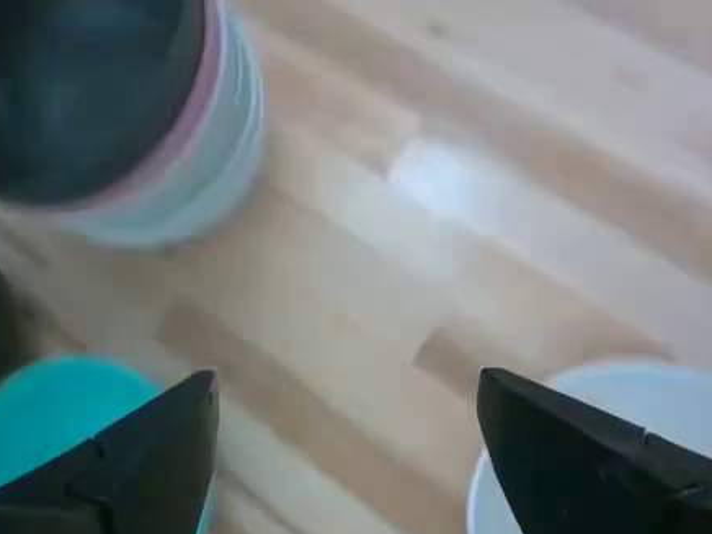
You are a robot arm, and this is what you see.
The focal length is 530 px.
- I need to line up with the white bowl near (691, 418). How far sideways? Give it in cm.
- right: 18.5 cm
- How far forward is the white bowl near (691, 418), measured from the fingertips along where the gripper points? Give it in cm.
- 12.6 cm
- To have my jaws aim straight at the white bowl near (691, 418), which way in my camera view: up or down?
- down
